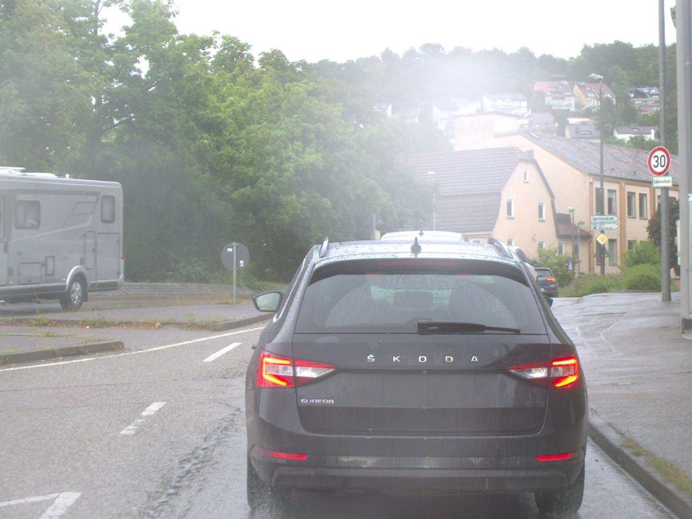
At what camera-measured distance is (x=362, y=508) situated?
6793 mm

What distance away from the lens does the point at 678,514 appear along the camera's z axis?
27.0 ft

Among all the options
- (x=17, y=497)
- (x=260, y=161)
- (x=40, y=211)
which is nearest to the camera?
(x=17, y=497)

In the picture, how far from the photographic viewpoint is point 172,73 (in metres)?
40.7

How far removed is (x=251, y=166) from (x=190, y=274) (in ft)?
15.8

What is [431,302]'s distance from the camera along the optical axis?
677 cm

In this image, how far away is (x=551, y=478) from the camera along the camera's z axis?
6597 millimetres

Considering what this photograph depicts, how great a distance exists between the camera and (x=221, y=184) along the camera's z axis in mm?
45645

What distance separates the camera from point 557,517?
691 centimetres

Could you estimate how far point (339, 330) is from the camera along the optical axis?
6.75 m

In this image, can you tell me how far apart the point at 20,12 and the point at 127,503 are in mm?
25596

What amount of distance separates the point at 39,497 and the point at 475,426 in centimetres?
307

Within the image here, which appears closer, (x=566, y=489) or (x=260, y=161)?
(x=566, y=489)

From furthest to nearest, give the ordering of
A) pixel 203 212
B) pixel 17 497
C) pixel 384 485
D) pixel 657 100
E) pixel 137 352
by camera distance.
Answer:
pixel 203 212 > pixel 657 100 > pixel 137 352 > pixel 17 497 > pixel 384 485

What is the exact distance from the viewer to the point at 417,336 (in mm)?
6800

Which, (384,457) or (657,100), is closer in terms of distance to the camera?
(384,457)

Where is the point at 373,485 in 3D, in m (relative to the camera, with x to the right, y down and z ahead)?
(0.13, 1.00, 6.72)

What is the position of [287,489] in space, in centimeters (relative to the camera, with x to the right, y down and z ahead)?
(-27, 104, 681)

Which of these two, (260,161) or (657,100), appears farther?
(260,161)

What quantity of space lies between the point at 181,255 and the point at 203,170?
3.12 metres

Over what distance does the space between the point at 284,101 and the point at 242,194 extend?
35.2 ft

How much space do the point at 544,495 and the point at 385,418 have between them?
0.79 meters

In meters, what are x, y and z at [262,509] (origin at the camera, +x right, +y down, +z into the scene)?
(-0.38, 1.12, 6.74)
